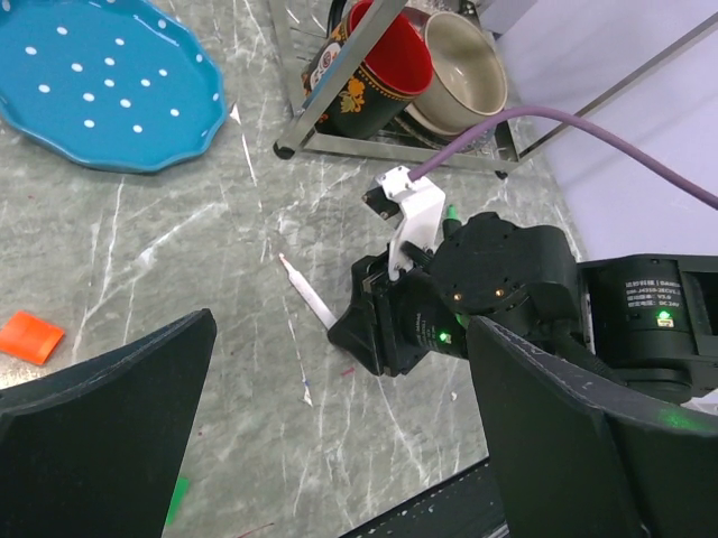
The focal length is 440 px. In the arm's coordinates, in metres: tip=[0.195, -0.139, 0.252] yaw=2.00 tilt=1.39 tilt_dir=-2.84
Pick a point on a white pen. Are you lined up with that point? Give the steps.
White pen: pixel (303, 286)
Spot straight below the gripper: (175, 414)
Offset right in the picture: about 0.095 m
Offset up in the picture: about 0.127 m
Picture right, in the arm's axes = (cos(yaw), sin(yaw)) = (cos(2.00), sin(2.00)) = (-0.416, 0.909)
Picture up, in the arm's axes = (-sin(yaw), cos(yaw)) = (-0.909, -0.416)
Move = offset right * picture right + offset up * picture up = 0.095 * (-0.416, 0.909) + 0.127 * (-0.909, -0.416) = (-0.155, 0.034) m
Goal = tip + move = (0.195, -0.139) + (-0.155, 0.034) = (0.040, -0.105) m
Length of the move = sqrt((-0.155)^2 + 0.034^2) = 0.159 m
Lined up (within 0.02 m)? 0.159 >= 0.02, so no
